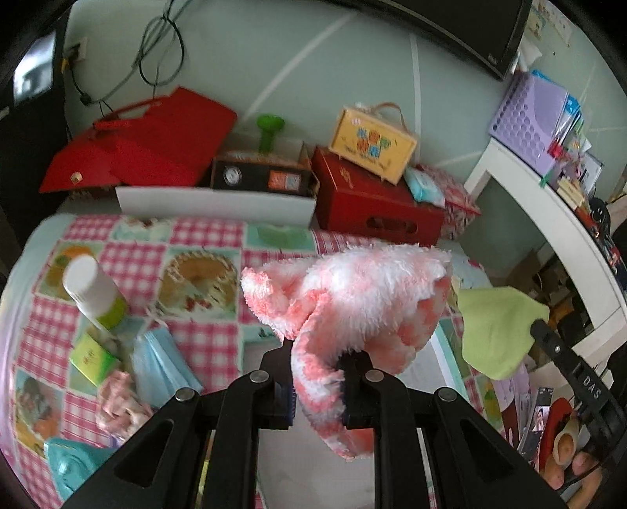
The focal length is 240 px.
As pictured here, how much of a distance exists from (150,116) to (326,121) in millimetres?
452

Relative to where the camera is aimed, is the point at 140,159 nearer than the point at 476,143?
Yes

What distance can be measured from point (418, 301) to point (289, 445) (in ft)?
0.720

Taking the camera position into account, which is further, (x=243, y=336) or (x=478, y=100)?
(x=478, y=100)

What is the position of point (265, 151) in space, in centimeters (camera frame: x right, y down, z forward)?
(-12.6, -32.2, 59.2)

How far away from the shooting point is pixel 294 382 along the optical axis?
70 millimetres

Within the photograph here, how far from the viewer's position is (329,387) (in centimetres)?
6.4

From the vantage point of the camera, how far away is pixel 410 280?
0.088m

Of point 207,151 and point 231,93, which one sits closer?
point 207,151

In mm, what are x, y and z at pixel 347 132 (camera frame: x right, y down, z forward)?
(86, -337, 519)

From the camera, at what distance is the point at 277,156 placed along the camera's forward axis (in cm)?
61.8

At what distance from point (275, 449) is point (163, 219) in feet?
1.264

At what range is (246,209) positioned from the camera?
1.352 feet

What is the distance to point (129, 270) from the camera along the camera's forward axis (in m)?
0.277

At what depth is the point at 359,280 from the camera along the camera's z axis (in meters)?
0.091

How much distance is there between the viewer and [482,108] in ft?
1.662

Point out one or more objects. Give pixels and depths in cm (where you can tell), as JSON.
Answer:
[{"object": "white-capped bottle", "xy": [94, 290]}, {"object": "pink patterned cloth", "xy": [118, 403]}, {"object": "fluffy pink-and-white cloth", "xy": [353, 298], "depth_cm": 8.7}, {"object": "pink checked tablecloth", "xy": [204, 239], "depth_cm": 34.7}, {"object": "yellow case", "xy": [372, 145], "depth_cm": 51.3}, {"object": "small green box", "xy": [92, 358]}]

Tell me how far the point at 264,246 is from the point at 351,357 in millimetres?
311
